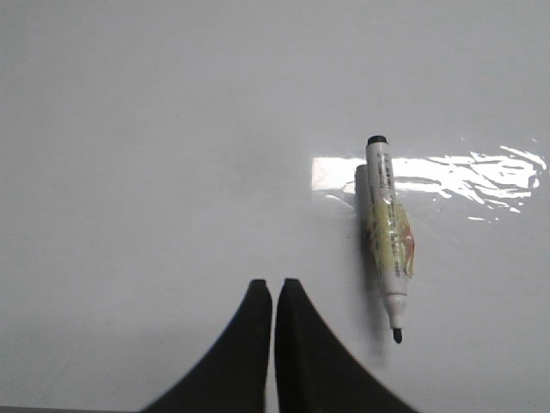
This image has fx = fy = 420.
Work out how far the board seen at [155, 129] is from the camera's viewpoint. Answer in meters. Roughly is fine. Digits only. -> 0.31
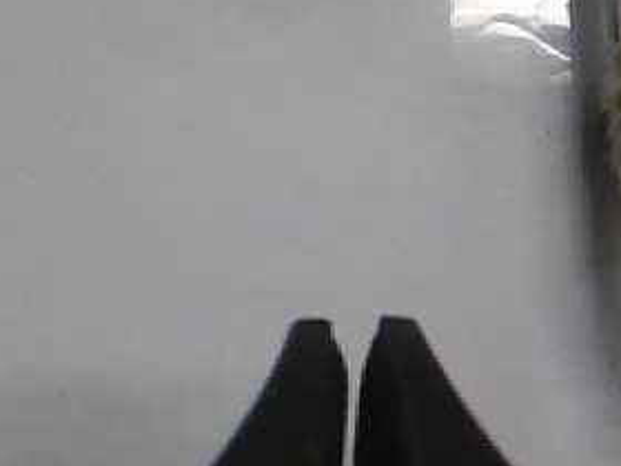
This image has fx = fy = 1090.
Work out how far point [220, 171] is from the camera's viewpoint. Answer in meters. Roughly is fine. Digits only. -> 0.27
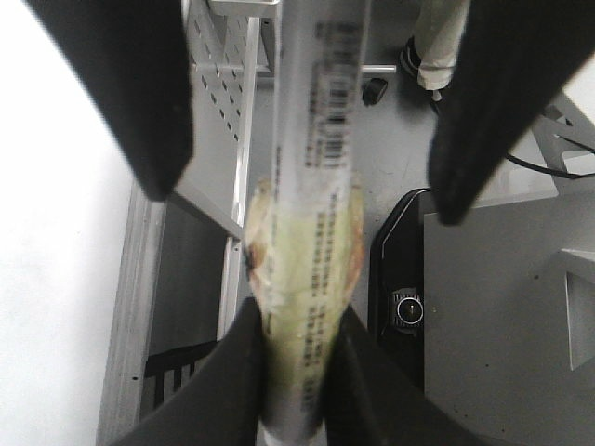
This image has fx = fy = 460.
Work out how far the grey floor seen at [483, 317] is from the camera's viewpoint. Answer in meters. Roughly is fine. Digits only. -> 0.64
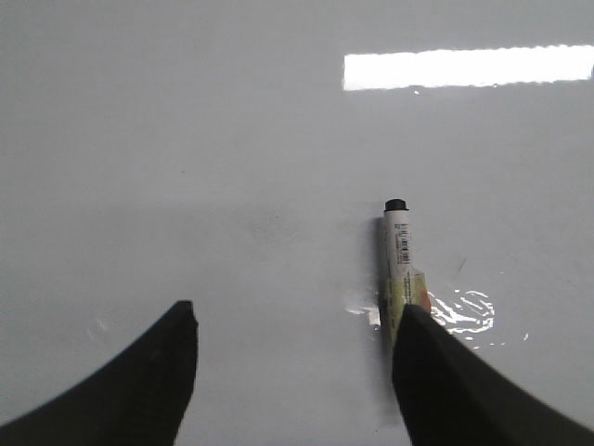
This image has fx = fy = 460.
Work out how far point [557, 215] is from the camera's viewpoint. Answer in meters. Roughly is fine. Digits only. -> 0.31
